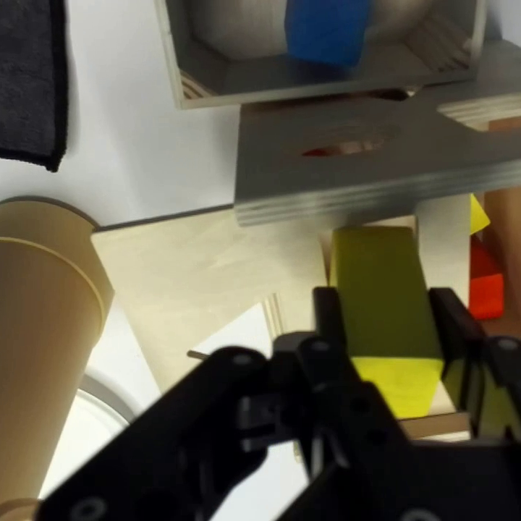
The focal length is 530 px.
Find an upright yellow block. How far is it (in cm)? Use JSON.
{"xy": [384, 289], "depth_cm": 16.0}
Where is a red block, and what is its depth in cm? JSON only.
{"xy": [486, 289], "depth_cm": 28.3}
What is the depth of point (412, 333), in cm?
14.8
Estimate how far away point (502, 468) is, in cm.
9.0
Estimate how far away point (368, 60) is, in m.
0.253
